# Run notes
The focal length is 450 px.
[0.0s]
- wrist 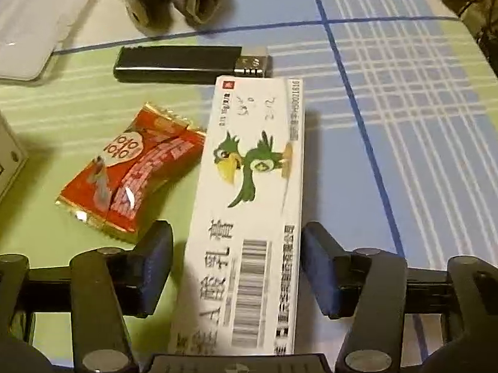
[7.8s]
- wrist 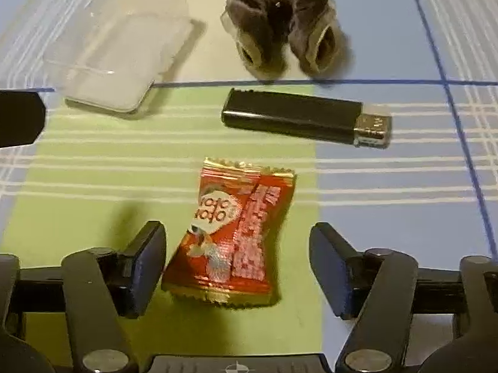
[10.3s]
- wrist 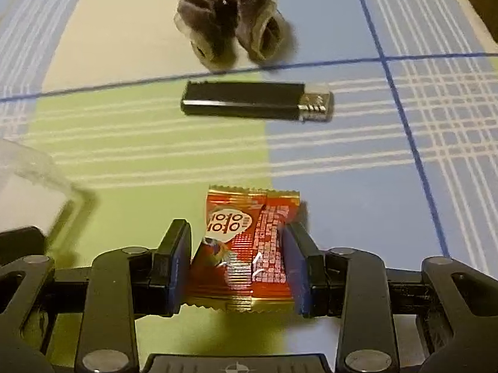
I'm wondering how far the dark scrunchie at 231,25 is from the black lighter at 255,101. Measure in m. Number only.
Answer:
0.052
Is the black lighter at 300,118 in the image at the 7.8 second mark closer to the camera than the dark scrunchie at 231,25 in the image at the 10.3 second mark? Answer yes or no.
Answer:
yes
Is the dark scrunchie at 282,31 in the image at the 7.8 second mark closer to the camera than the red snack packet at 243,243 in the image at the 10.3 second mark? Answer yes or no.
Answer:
no
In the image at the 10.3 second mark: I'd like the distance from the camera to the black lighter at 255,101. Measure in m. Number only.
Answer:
0.246
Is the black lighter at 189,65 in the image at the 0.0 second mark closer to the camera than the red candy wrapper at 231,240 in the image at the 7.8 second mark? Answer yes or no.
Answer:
no
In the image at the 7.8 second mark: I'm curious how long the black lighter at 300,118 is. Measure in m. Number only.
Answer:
0.084
